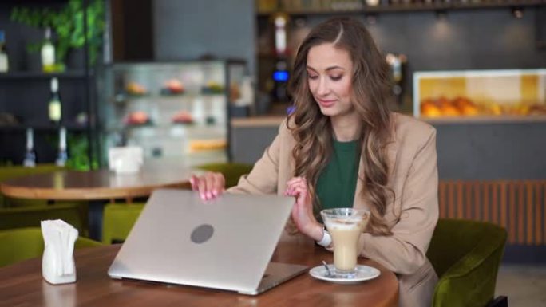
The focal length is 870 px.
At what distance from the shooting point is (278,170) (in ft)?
8.73

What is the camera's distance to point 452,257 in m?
2.67

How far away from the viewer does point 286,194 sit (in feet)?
7.40

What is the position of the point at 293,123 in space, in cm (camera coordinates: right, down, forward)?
(6, -9, 264)

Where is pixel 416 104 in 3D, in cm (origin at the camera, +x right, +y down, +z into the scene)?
(133, -46, 809)

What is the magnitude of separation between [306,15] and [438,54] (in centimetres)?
136

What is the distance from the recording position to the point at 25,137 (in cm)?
743

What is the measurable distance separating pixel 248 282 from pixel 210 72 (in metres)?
5.07

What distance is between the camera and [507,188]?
5871 mm

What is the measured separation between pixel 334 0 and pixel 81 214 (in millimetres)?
4432

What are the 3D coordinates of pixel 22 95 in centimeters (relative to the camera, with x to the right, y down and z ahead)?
(-216, -50, 751)

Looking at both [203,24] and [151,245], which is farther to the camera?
[203,24]

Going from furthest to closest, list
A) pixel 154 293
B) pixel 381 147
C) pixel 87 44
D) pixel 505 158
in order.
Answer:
pixel 87 44, pixel 505 158, pixel 381 147, pixel 154 293

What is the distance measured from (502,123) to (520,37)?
278 cm

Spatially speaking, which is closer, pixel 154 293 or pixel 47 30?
pixel 154 293

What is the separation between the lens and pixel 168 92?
679 cm

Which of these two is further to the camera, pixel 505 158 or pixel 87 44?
pixel 87 44

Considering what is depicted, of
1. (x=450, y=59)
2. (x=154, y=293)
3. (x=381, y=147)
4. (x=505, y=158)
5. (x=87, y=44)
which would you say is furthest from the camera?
(x=450, y=59)

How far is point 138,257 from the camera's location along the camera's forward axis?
1.94 m

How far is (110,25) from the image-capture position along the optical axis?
7156 mm

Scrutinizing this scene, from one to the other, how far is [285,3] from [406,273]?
6.42m

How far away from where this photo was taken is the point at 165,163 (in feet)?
17.0

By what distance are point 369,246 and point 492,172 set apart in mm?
3952
